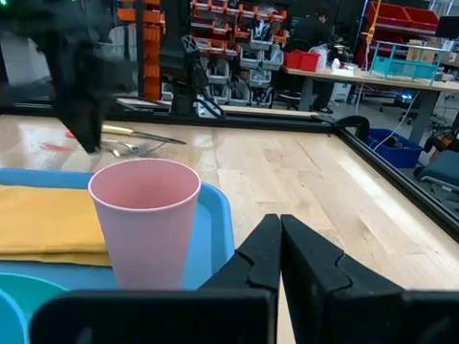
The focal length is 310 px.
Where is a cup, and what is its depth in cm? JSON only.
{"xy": [144, 189], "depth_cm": 26.2}
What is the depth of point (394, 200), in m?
0.473
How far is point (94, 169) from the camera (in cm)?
44.1
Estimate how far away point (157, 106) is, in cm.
67.9
